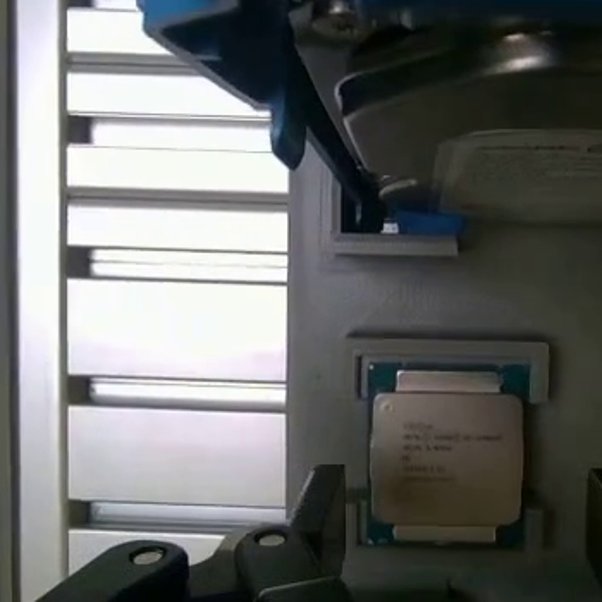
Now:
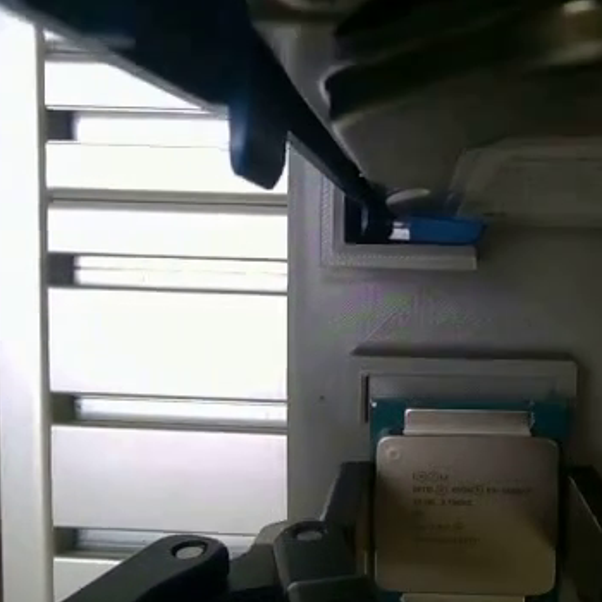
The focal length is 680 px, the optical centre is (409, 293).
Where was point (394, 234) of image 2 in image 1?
[385, 228]
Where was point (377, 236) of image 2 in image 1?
[370, 228]
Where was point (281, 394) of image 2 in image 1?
[280, 376]
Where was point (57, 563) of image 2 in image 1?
[73, 536]
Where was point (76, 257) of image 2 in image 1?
[93, 250]
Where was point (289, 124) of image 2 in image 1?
[309, 122]
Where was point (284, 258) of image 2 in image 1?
[284, 251]
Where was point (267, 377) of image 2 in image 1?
[268, 360]
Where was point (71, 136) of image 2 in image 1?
[89, 140]
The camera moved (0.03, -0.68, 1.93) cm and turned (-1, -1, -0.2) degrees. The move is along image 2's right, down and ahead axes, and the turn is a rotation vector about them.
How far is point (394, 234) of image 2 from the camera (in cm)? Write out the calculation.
In image 1: (385, 228)
Lens distortion: small
Without the rotation = (385, 228) rotated by (1, 1, 0.2) degrees = (397, 216)
Shift in y = 216 - 234 = -18 px
Pixels from centre = 216 - 293 = -77 px
Depth = (focal length * move down - pixels from centre * move ahead) / shift = (680 * (-0.68) - (-77) * 1.93) / (-18) = (-462.4 - (-148.61)) / (-18) = -313.79 / (-18) = 17.4 cm
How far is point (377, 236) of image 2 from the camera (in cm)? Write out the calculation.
In image 1: (370, 228)
Lens distortion: small
Without the rotation = (370, 228) rotated by (1, 1, 0.2) degrees = (382, 216)
Shift in y = 216 - 236 = -20 px
Pixels from centre = 216 - 293 = -77 px
Depth = (focal length * move down - pixels from centre * move ahead) / shift = (680 * (-0.68) - (-77) * 1.93) / (-20) = (-462.4 - (-148.61)) / (-20) = -313.79 / (-20) = 15.7 cm
